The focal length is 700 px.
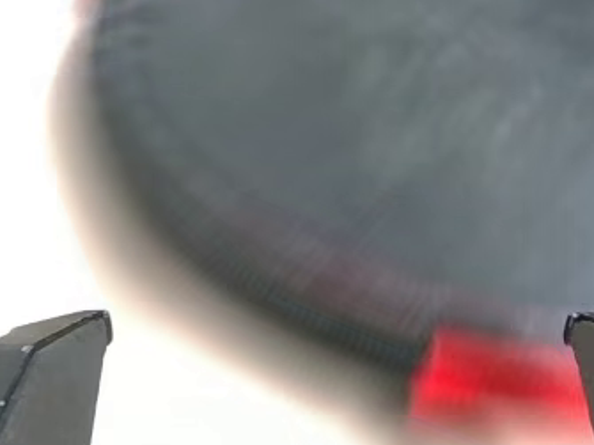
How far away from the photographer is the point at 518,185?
15.4 centimetres

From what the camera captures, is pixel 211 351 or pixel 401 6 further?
pixel 401 6

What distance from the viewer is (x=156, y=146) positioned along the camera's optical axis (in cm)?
15.6

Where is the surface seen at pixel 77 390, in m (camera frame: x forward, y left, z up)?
(0.085, 0.027, -0.021)

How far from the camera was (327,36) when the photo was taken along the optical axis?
0.609ft

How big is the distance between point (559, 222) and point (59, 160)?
0.367 feet

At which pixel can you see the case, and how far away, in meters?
[428,116], 0.170 meters

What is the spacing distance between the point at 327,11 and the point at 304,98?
3.8 centimetres

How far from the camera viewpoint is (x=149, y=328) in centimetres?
13.5

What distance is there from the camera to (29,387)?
70 millimetres

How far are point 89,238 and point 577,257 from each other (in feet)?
0.335

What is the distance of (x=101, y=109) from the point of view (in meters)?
0.167

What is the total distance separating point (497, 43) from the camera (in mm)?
194

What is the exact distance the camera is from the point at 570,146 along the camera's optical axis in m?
0.162

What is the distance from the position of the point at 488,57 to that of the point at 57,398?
150mm

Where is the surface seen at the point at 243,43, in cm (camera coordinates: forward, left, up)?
(17.9, 1.3, 4.5)

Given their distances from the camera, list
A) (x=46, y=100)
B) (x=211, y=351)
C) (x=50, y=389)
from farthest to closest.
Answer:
(x=46, y=100)
(x=211, y=351)
(x=50, y=389)
